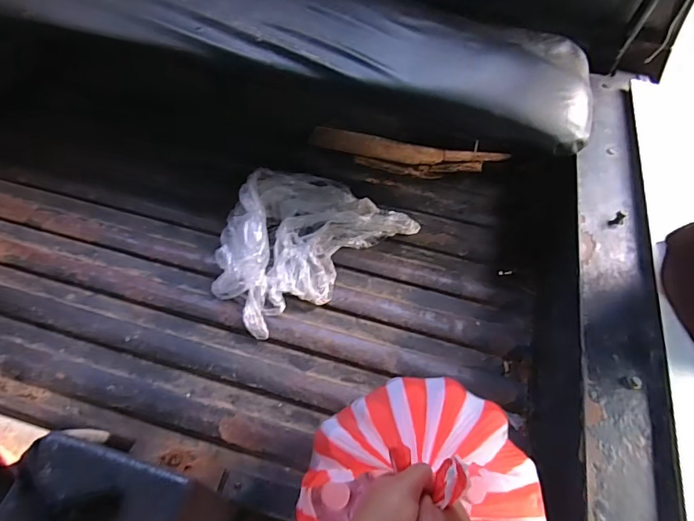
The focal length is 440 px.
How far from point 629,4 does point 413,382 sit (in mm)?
1014

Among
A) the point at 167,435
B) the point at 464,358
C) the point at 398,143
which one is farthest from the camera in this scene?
the point at 398,143

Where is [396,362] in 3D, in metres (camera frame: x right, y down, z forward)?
(0.101, 0.208, 0.896)

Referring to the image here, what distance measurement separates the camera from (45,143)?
3.735 feet

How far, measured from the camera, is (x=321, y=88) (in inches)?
45.93

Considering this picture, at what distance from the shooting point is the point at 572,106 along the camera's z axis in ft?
2.925

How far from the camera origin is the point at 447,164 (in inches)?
45.12

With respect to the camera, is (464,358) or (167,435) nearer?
(167,435)

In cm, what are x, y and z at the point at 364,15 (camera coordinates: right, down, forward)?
(3.8, -52.6, 93.2)

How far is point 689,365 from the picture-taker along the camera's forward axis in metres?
0.698

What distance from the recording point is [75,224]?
3.371ft

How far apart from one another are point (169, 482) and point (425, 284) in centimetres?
65.1

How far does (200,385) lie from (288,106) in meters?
0.761

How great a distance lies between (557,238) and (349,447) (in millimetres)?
627

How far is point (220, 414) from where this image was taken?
82.1 cm

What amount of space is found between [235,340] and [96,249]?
1.345ft

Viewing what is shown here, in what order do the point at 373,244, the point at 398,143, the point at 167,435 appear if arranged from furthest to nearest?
the point at 398,143 → the point at 373,244 → the point at 167,435

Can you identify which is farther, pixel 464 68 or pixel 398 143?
pixel 398 143

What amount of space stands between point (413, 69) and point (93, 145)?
0.879 metres

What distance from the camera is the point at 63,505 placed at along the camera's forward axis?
488mm

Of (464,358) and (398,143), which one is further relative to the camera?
(398,143)

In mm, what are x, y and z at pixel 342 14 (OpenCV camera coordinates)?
(-10, -531, 937)

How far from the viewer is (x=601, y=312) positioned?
2.472ft
